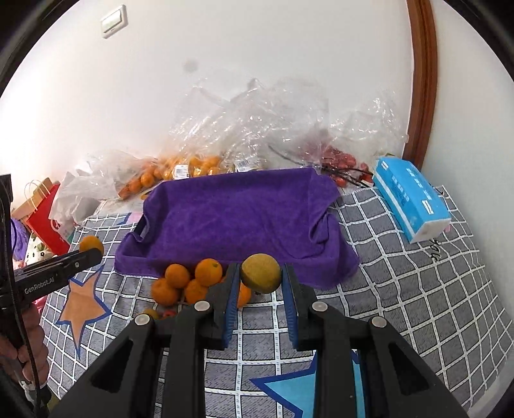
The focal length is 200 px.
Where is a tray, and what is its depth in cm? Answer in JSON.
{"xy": [238, 212], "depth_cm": 34.7}
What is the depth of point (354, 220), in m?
0.303
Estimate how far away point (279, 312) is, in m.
0.217
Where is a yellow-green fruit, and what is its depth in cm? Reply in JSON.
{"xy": [261, 272], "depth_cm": 11.3}
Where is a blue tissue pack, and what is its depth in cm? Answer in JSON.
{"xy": [411, 199], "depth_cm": 23.5}
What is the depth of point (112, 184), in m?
0.357
